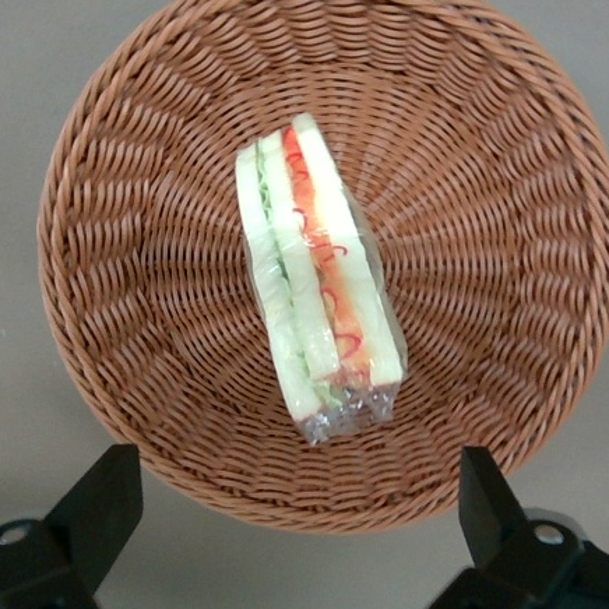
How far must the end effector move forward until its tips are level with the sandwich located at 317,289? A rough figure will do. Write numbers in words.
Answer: six centimetres
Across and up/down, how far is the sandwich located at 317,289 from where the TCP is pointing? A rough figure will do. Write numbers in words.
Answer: right zero centimetres, up four centimetres
